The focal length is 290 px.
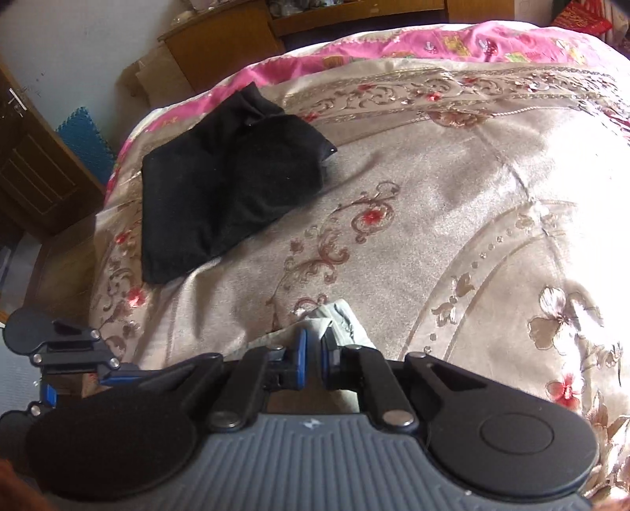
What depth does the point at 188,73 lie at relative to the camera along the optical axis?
2.695ft

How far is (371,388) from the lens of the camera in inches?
2.72

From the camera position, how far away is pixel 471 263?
19.9 cm

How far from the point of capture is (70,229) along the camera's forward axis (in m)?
1.425

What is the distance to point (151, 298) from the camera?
0.298 meters

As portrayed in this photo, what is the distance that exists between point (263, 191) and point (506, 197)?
22.4 cm

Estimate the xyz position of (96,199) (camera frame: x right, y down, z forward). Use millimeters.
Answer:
(-1218, -363, 1297)

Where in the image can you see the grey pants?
(334, 318)

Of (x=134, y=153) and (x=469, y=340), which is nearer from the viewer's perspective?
(x=469, y=340)

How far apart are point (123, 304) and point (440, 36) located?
0.716m

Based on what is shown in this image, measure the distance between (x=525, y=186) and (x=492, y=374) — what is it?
0.164 meters

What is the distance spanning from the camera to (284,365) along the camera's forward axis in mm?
94

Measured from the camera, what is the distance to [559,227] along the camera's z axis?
0.178 metres

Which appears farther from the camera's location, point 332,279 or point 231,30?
point 231,30

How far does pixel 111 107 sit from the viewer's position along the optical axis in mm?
1149

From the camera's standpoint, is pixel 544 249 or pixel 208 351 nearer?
pixel 544 249

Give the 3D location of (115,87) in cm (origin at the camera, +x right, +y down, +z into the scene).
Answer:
(-102.6, -92.4, 106.6)

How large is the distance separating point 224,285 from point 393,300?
0.149m
